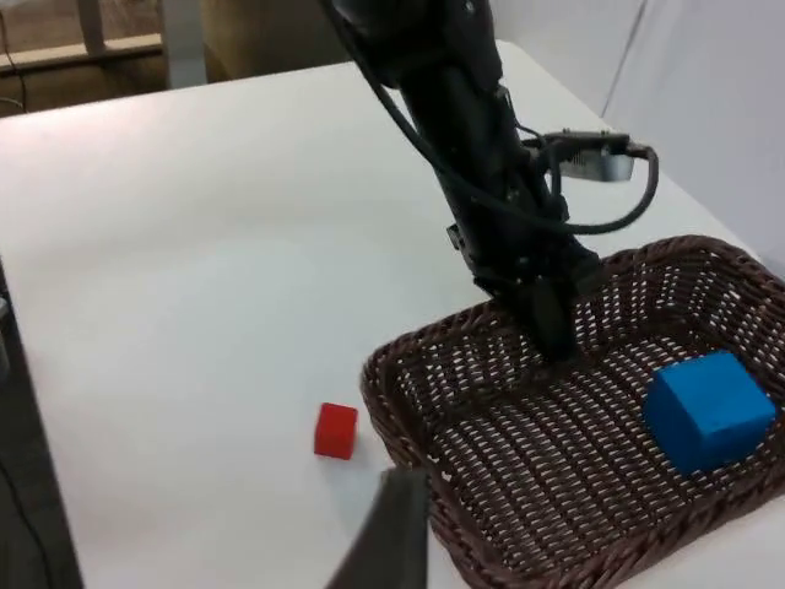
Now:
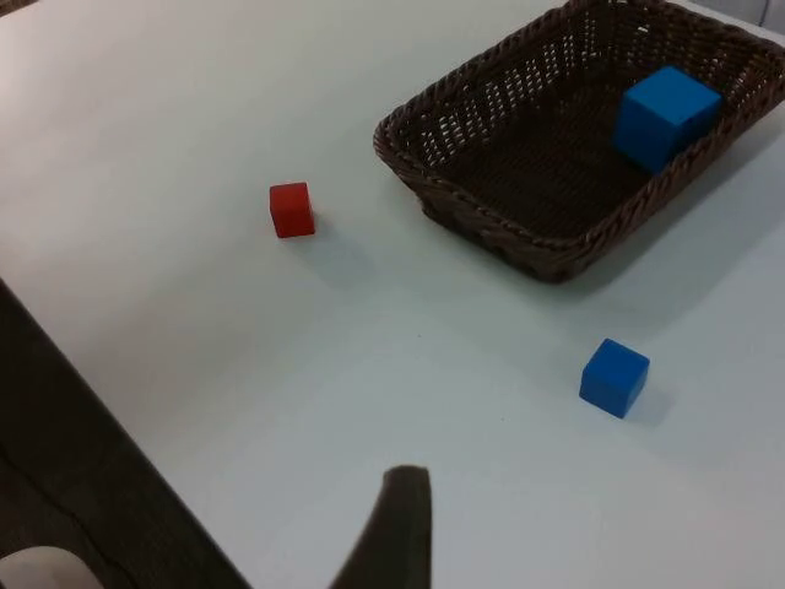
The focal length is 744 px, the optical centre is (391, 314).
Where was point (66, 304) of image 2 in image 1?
[91, 460]
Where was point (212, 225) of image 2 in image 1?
[256, 413]
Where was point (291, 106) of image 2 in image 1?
[372, 297]
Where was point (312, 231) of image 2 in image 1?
[347, 457]
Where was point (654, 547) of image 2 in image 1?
out of view
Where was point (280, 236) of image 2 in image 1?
[315, 450]
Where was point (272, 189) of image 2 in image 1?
[325, 406]
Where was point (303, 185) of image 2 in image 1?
[354, 411]
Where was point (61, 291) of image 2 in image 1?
[92, 442]
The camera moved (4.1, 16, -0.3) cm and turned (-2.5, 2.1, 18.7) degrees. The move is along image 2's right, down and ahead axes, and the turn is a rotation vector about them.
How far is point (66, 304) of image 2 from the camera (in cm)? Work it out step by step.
Match in image 1: (91, 460)
Lens distortion: small
Without the rotation = (91, 460) rotated by (2.5, -2.1, -18.7) degrees = (121, 522)
Parallax in y = 522 - 304 = 218 px
Pixels from centre = 522 - 314 = 208 px
Depth = (focal length * move down - pixels from centre * move ahead) / parallax = (744 * 16 - 208 * (-0.3)) / 218 = (11904 - (-62.4)) / 218 = 11966.4 / 218 = 54.9 cm
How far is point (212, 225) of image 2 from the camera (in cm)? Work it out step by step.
Match in image 1: (256, 413)
Lens distortion: small
Without the rotation = (256, 413) rotated by (2.5, -2.1, -18.7) degrees = (263, 424)
Parallax in y = 424 - 225 = 199 px
Pixels from centre = 424 - 314 = 110 px
Depth = (focal length * move down - pixels from centre * move ahead) / parallax = (744 * 16 - 110 * (-0.3)) / 199 = (11904 - (-33)) / 199 = 11937 / 199 = 60.0 cm
